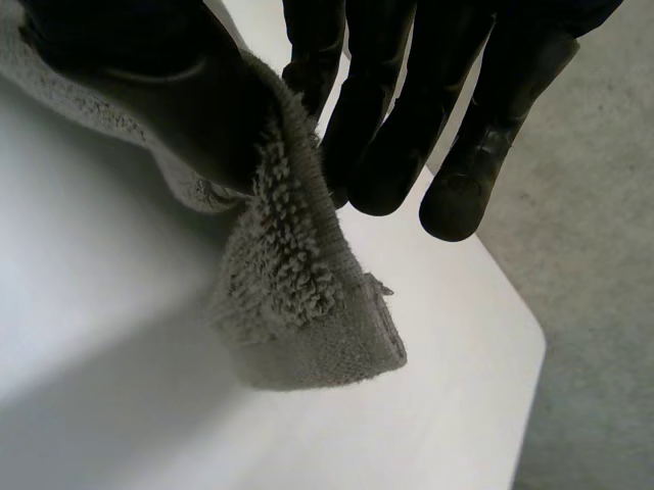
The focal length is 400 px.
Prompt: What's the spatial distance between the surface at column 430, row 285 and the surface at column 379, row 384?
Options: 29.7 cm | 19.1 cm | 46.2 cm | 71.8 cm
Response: 19.1 cm

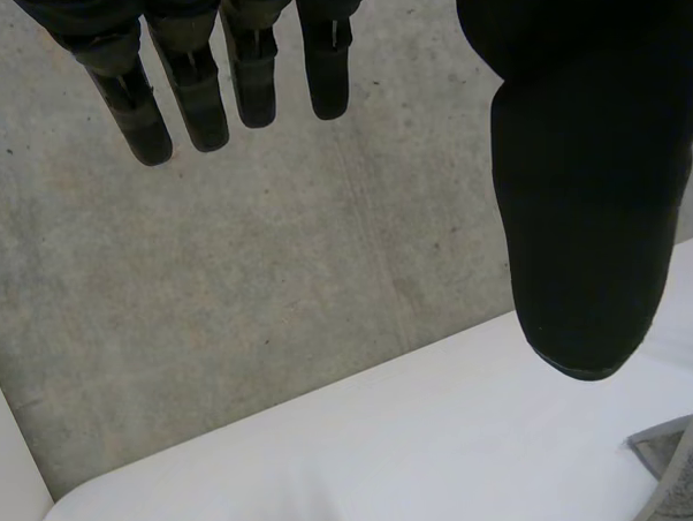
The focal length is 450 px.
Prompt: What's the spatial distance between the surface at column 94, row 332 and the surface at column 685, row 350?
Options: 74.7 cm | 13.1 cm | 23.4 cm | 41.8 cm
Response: 74.7 cm

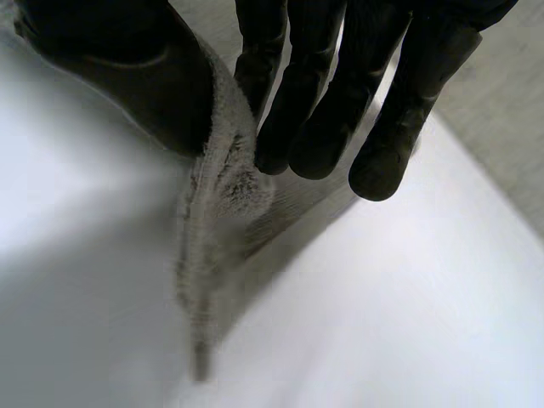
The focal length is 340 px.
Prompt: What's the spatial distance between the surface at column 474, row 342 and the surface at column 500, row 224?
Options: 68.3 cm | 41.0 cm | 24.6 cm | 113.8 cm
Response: 24.6 cm

